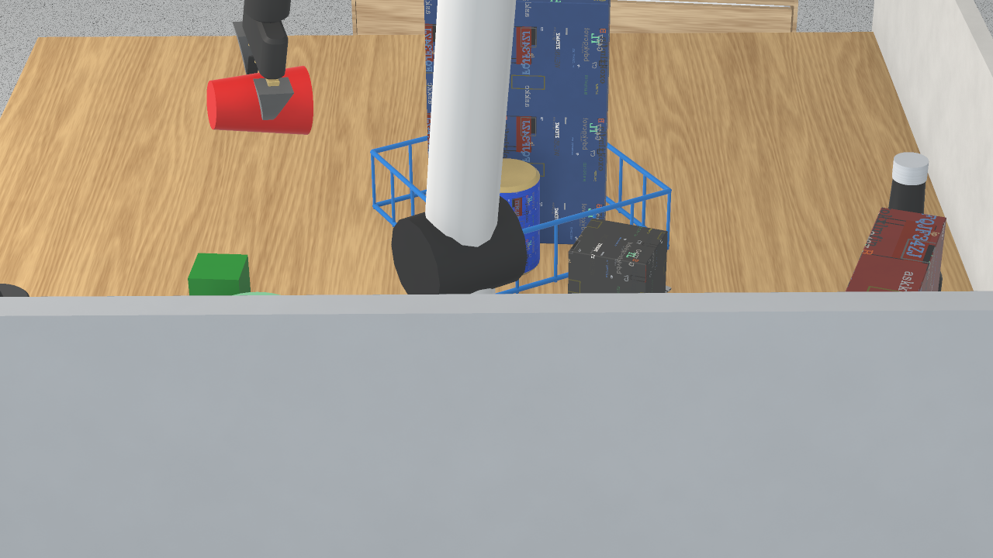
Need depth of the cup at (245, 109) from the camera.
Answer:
2.31 meters.
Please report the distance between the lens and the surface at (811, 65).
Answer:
2.70 meters.
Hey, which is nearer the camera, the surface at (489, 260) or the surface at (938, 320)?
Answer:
The surface at (938, 320).
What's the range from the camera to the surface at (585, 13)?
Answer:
2.16 meters.
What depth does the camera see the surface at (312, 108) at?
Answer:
2.32 meters.
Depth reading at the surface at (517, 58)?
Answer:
2.19 meters.
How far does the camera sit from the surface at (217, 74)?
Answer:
2.69 meters.
